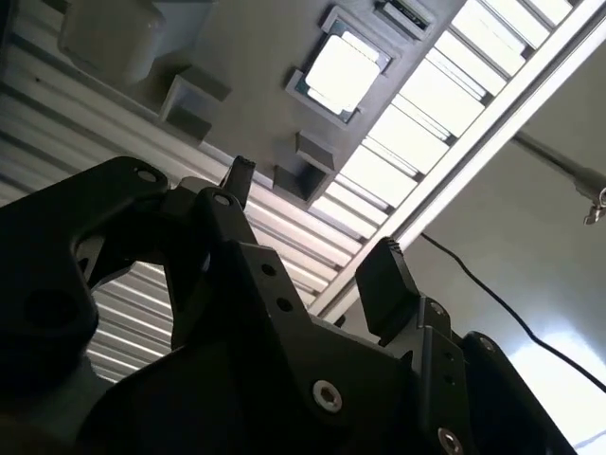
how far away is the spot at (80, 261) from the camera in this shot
3.0 inches.
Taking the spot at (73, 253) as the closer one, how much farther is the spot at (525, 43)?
8.0 inches.
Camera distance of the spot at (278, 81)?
10.9 inches.
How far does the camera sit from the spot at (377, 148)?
12.4 inches.
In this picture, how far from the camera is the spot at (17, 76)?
11.0 inches.
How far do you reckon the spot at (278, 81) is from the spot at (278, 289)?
9.1 inches.
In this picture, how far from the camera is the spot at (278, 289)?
3.2 inches.
